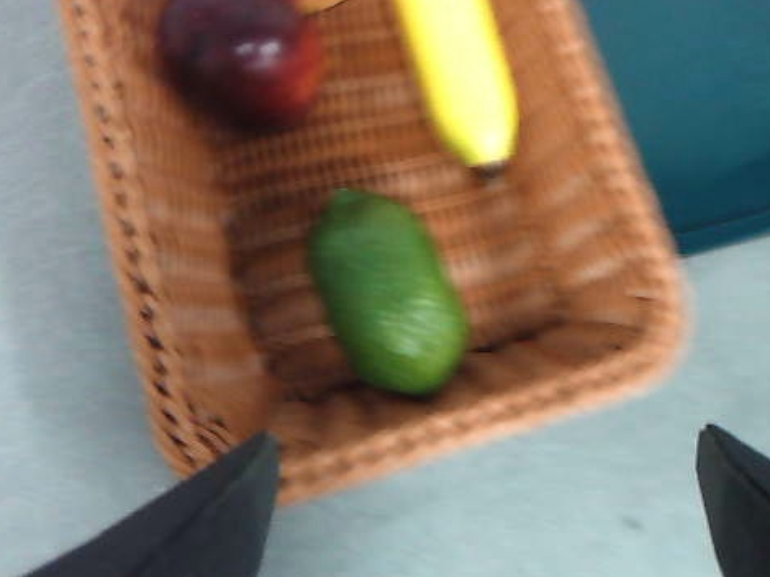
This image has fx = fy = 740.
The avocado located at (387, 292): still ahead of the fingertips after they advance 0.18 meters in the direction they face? no
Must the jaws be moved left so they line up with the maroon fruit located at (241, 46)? yes
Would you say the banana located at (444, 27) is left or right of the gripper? left
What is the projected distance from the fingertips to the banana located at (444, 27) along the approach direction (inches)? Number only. 8.6
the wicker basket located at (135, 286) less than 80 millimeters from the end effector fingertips no
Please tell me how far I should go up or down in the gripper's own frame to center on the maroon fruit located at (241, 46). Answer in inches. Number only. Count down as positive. -2.1
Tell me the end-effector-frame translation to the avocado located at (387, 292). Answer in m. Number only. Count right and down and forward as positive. [-0.038, 0.029, 0.142]
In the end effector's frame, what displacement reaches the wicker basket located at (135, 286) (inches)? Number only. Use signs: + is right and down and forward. [-4.8, 0.9, 5.2]
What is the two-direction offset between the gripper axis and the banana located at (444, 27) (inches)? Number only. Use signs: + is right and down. [-0.8, -2.3]
